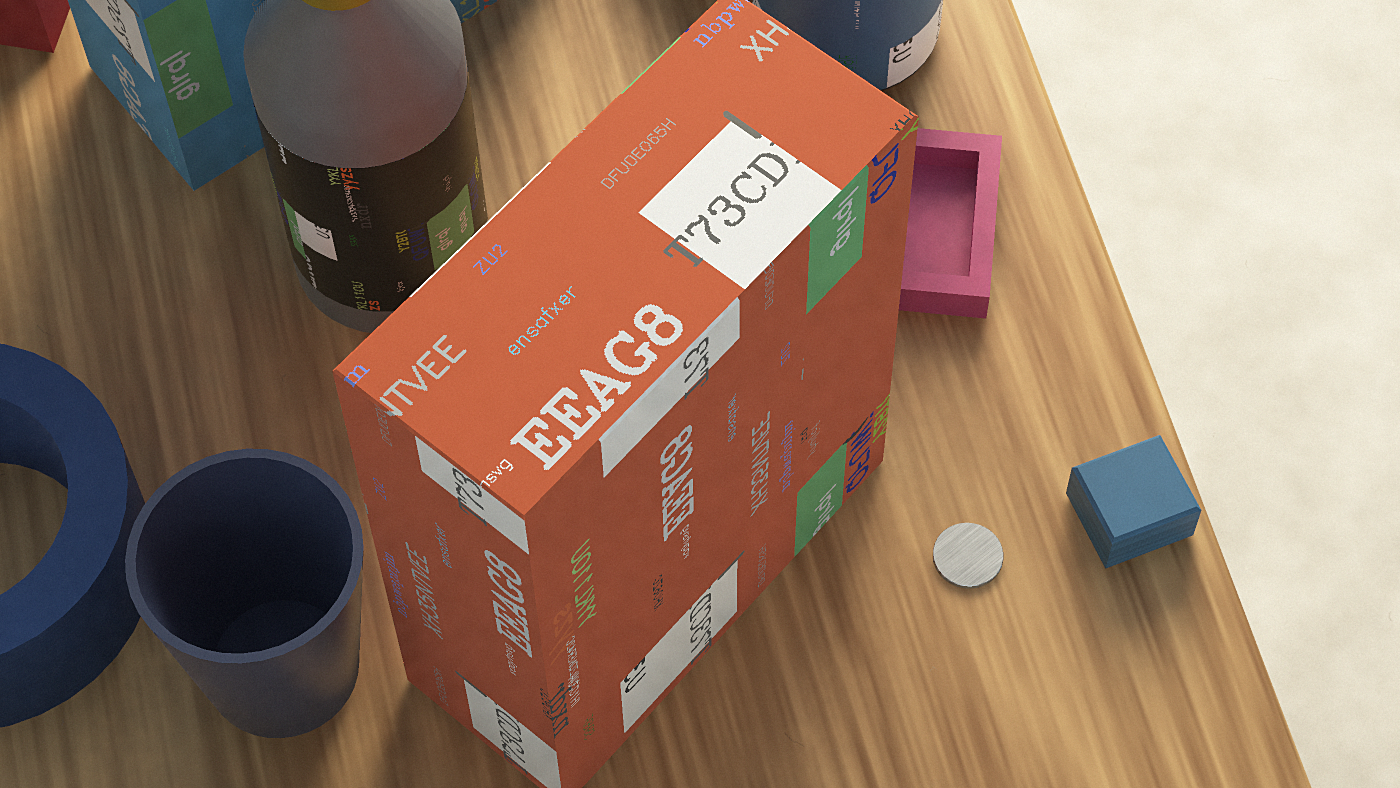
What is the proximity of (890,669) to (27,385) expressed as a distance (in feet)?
0.925

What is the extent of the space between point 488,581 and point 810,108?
15.1 cm

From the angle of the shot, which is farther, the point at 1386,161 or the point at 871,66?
the point at 1386,161

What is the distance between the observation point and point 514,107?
0.999 metres

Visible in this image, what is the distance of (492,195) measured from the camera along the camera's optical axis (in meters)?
0.982

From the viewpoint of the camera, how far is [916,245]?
0.967m

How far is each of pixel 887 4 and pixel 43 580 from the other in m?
0.330

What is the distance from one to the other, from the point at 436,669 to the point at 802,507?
12.3 cm

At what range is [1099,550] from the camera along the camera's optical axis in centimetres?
91.0

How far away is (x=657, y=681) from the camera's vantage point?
874 mm

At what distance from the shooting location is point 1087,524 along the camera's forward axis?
0.913 m

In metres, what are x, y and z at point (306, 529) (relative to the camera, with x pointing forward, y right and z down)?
(0.868, -0.119, 0.041)

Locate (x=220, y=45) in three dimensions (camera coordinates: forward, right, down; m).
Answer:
(0.933, -0.155, -0.113)

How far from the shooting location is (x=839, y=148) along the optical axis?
75.3 centimetres

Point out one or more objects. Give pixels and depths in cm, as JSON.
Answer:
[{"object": "box", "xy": [636, 390], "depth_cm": 71.9}, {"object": "block", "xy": [1133, 501], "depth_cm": 90.1}]

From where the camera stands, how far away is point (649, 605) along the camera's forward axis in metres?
0.823

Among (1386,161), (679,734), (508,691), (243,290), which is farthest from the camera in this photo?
(1386,161)

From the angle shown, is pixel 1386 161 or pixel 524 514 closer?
pixel 524 514
